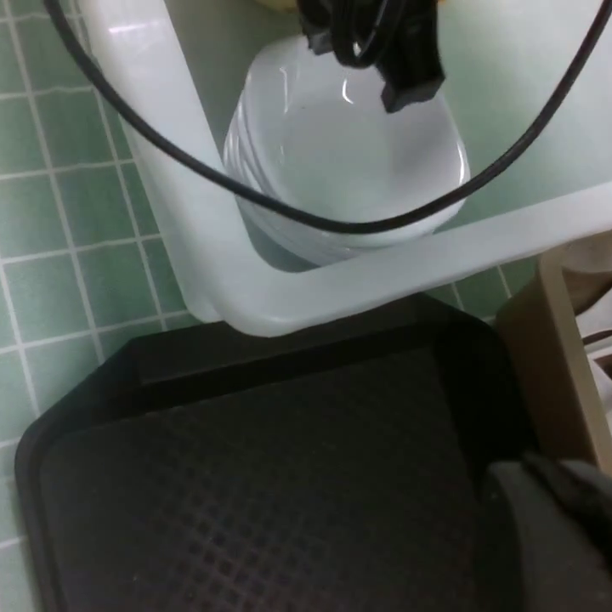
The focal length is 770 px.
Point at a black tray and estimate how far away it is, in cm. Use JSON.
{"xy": [250, 473], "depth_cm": 42.7}
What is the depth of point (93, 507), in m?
0.396
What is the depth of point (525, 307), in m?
0.441
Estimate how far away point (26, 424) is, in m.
0.400
